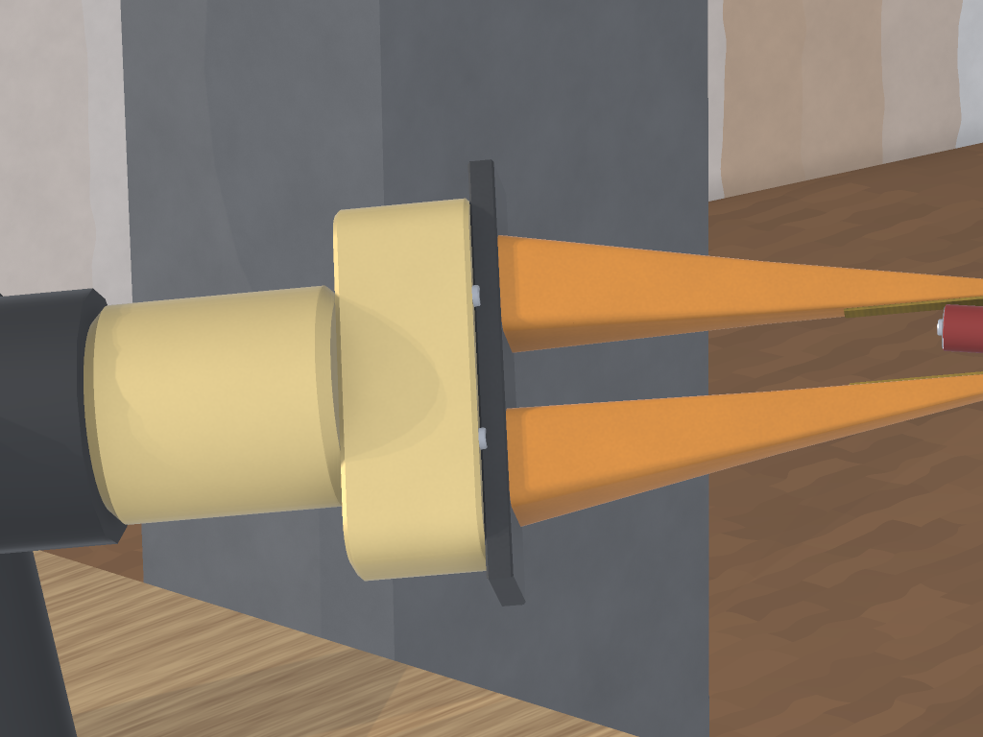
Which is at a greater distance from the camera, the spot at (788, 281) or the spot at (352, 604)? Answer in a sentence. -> Of the spot at (788, 281) and the spot at (352, 604), the one with the larger depth is the spot at (352, 604).
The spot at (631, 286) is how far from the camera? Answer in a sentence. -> In camera coordinates, the spot at (631, 286) has a depth of 101.5 cm.
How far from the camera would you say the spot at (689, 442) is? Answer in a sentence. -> The distance from the camera to the spot at (689, 442) is 100.2 cm.
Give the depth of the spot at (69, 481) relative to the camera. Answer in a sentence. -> Judging by eye, the spot at (69, 481) is 100.6 cm from the camera.
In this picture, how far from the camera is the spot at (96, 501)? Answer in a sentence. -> Along the camera's viewing axis, the spot at (96, 501) is 101.2 cm out.
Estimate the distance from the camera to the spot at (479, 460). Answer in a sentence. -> From where the picture was taken, the spot at (479, 460) is about 100.0 cm away.
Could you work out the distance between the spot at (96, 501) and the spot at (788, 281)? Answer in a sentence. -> The vector from the spot at (96, 501) to the spot at (788, 281) has a length of 16.3 cm.
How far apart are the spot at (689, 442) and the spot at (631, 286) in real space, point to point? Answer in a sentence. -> The straight-line distance between the spot at (689, 442) and the spot at (631, 286) is 3.9 cm.
